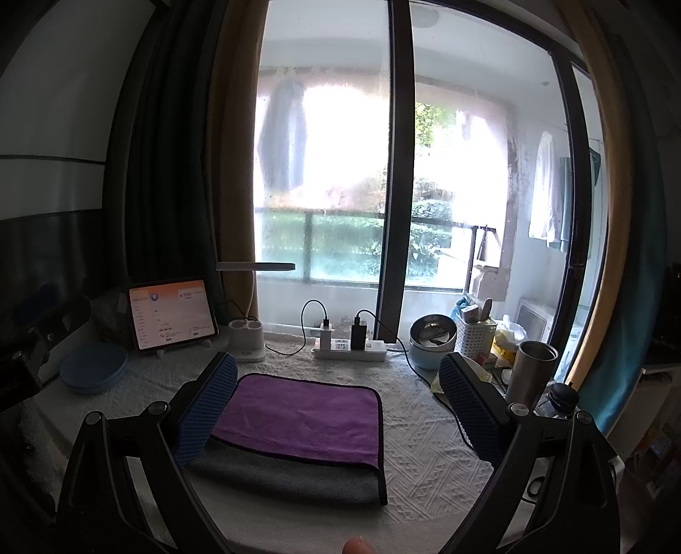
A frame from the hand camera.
**Where along the depth axis is the tablet, counting from the camera?**
The camera is 0.595 m from the tablet.

**Locate a power strip and estimate the distance from the camera (metres).**
(350, 347), 0.669 m

**The metal tumbler at (533, 370) from point (304, 454), distance?**
That's roughly 0.421 m.

**What's the spatial distance between point (387, 422) and the steel bowl at (431, 337)?**
Best guess: 0.263 m.

